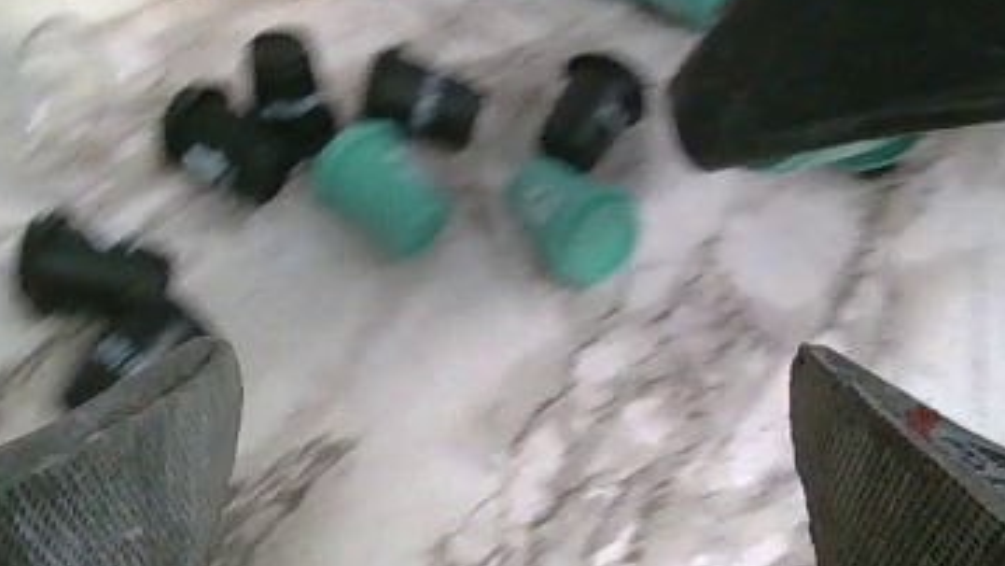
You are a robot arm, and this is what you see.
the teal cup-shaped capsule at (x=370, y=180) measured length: 4.9 cm
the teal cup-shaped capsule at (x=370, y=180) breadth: 3.2 cm
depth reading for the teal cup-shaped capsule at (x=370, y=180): 37.2 cm
